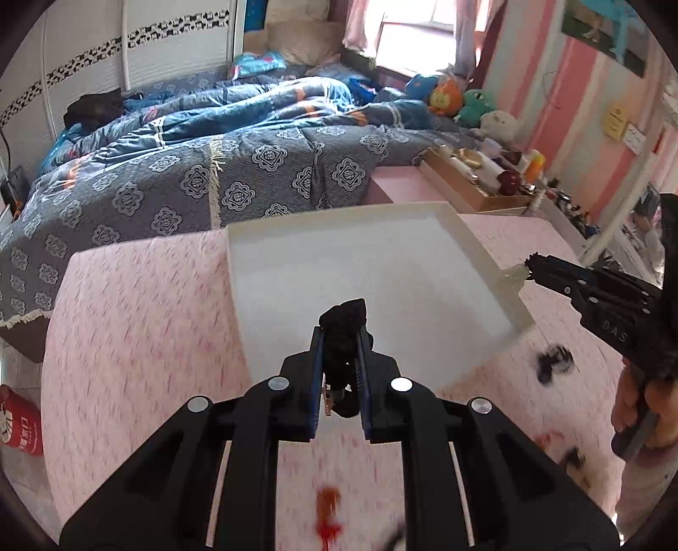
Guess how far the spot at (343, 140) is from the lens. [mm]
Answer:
Close to 601 mm.
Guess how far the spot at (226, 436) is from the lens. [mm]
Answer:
Close to 59 mm.
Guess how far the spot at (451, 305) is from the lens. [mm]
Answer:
Close to 297 mm.
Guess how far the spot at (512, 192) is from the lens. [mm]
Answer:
Close to 555 mm.
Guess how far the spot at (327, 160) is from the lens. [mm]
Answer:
Close to 584 mm.
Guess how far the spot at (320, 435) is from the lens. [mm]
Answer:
Close to 189 mm.
